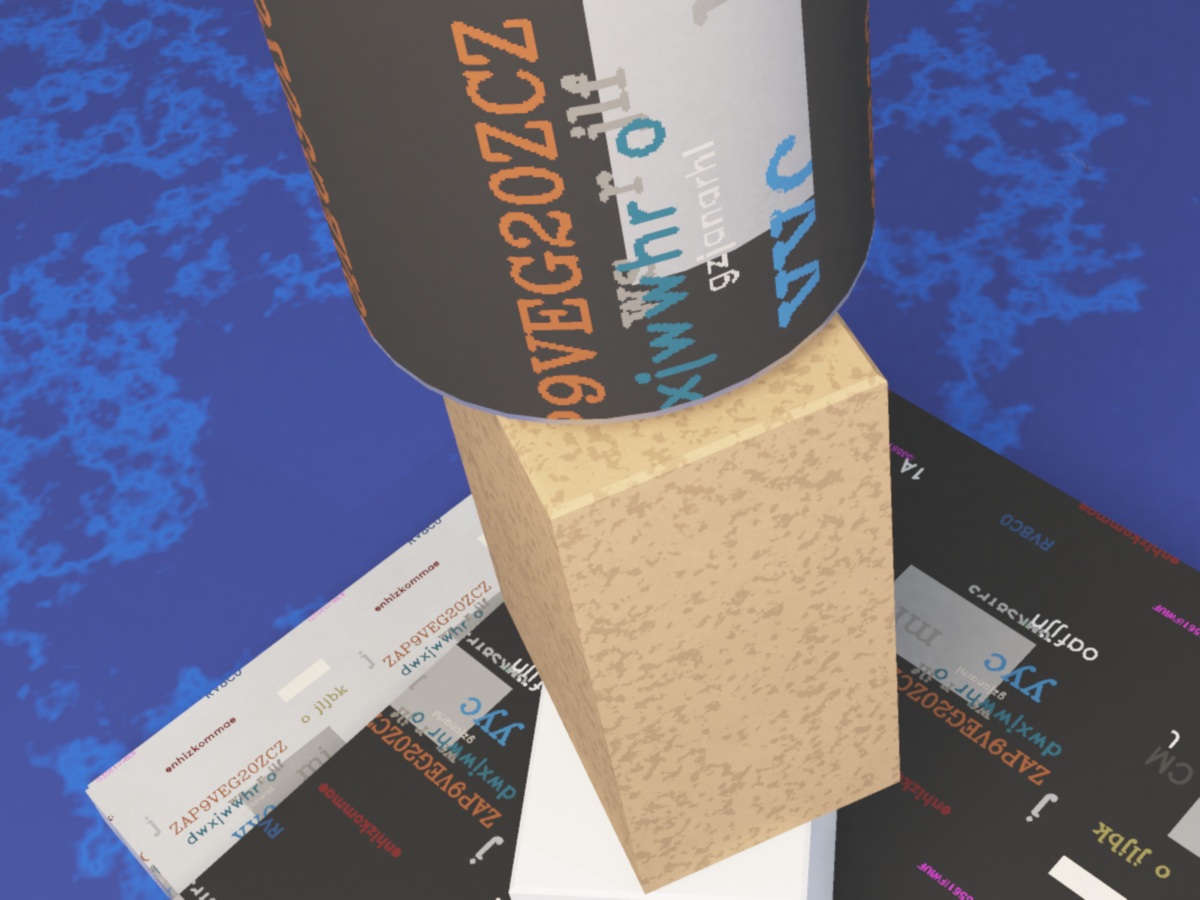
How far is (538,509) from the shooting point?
230mm

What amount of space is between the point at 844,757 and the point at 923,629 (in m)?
0.106

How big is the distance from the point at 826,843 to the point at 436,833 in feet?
0.261

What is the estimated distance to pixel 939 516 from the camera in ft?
1.330

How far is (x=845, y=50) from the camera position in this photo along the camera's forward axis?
206mm

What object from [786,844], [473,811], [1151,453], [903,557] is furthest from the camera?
[1151,453]

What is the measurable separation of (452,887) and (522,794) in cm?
2.3

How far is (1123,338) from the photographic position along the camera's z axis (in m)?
0.468

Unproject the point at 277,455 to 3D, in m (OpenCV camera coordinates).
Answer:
(-0.079, 0.001, 0.481)

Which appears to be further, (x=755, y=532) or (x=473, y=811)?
(x=473, y=811)

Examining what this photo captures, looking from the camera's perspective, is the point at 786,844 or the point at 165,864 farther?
the point at 165,864

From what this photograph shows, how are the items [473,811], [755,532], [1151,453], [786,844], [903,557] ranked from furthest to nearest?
[1151,453] > [903,557] > [473,811] > [786,844] > [755,532]

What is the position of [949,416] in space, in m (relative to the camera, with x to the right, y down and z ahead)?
(0.082, -0.008, 0.460)

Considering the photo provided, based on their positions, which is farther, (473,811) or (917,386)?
(917,386)

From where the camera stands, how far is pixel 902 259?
49.5 centimetres

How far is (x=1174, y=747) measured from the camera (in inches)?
14.36

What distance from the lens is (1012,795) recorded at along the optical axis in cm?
36.3

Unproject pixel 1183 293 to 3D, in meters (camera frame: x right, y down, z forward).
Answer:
(0.141, -0.038, 0.475)

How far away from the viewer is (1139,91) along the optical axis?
52.2 cm

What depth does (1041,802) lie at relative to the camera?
361 mm

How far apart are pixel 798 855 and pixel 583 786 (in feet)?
0.117

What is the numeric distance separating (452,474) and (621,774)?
21.0cm

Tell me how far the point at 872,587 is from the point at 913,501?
15.4cm
